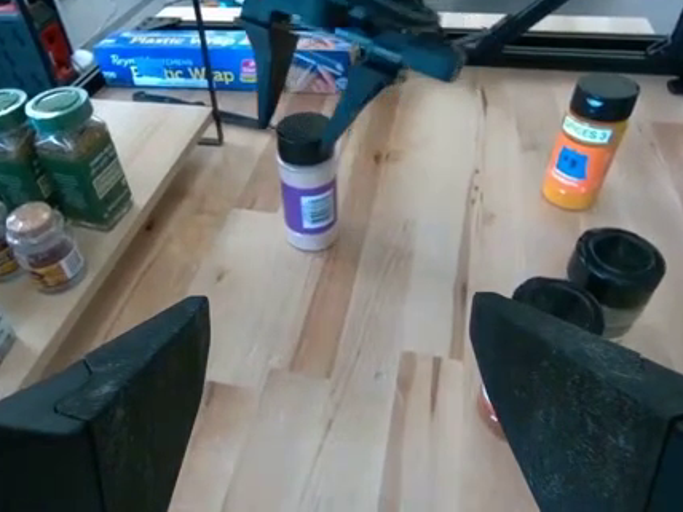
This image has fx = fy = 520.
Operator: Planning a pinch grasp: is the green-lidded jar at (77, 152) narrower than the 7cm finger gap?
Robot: Yes.
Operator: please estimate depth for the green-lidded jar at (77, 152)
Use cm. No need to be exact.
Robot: Approx. 37cm.
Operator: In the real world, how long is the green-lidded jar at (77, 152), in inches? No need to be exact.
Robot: Approx. 4in.
